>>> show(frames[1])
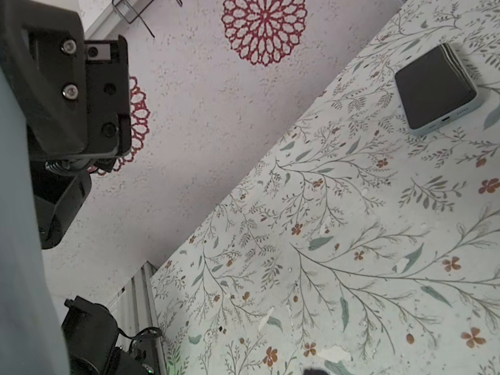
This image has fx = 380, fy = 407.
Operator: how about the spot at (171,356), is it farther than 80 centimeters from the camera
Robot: Nope
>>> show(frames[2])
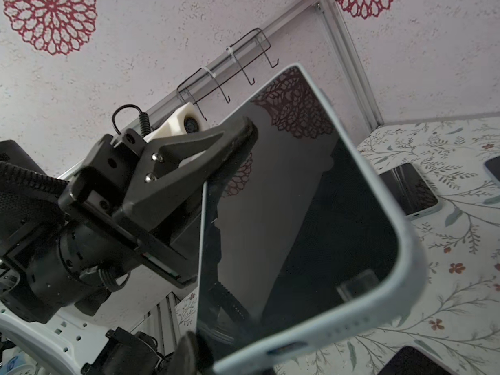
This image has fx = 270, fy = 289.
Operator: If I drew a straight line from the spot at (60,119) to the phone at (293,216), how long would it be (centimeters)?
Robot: 64.4
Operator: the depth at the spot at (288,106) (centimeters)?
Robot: 14.5
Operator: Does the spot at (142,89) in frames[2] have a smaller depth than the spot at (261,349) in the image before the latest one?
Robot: Nope
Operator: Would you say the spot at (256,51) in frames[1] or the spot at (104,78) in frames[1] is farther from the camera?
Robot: spot at (256,51) in frames[1]
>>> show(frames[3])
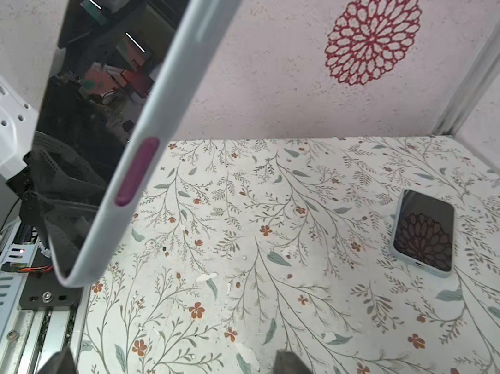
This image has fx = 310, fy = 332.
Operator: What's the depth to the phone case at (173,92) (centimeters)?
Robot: 6.3
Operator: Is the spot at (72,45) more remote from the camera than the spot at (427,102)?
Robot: Nope
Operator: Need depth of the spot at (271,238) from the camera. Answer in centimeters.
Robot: 47.4
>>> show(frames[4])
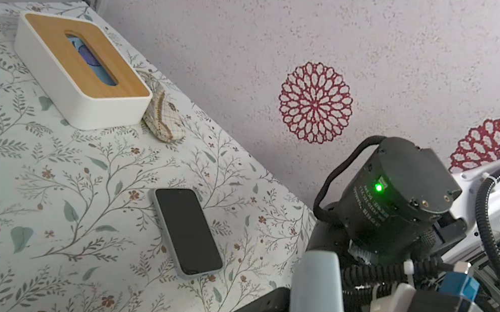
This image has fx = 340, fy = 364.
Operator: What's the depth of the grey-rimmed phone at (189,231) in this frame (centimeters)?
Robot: 53.9
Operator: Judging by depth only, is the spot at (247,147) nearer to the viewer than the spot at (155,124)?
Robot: Nope
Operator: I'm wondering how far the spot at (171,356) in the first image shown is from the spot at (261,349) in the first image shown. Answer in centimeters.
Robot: 15.8
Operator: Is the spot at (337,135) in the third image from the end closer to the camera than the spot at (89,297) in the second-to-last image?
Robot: Yep
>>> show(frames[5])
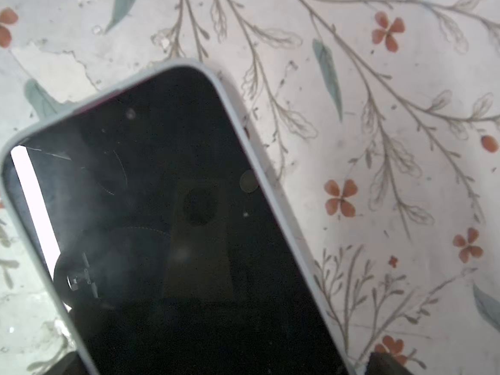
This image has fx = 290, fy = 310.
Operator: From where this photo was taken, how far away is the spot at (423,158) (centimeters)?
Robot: 11.8
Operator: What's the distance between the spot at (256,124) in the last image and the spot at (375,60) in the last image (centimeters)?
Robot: 5.3
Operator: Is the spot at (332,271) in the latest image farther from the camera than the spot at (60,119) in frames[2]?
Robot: Nope
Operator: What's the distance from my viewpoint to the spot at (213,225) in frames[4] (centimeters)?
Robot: 58.9
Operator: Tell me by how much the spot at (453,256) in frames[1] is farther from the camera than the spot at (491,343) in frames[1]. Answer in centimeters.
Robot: 6.1
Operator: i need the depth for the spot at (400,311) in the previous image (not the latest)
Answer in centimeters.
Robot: 13.1
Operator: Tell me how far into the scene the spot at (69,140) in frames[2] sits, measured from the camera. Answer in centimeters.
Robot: 56.8
